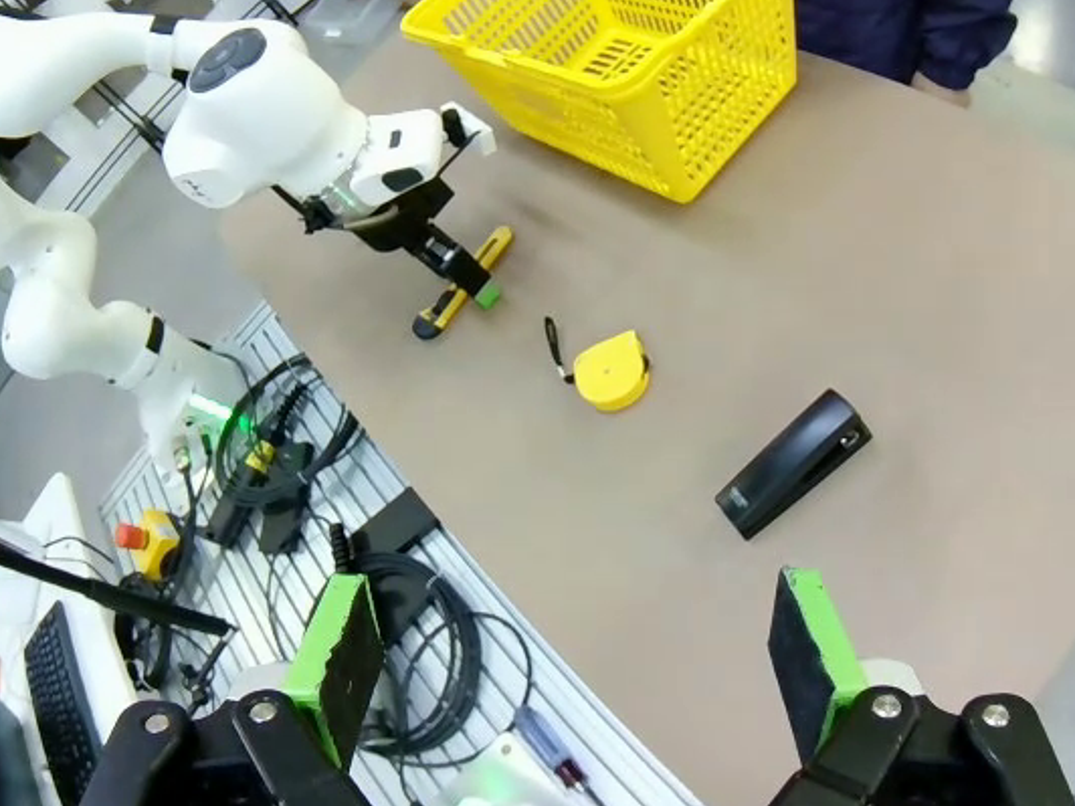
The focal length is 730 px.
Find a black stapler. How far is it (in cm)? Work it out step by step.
Position in the image: (793, 463)
Opposite edges: (730, 520), (854, 409)
Size in pixels = √((854 − 730)² + (520 − 409)²) = 166 px
True size ≈ 11.2 cm
Depth = focal length × true size / size in pixels = 730 × 11.2 / 166 = 49.3 cm
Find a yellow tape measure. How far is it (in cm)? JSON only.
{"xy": [615, 370], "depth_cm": 59.1}
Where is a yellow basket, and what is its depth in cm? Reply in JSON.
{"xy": [615, 9], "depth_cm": 81.4}
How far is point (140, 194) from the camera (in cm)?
342.2
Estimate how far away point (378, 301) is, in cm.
79.5
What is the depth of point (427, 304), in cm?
75.9
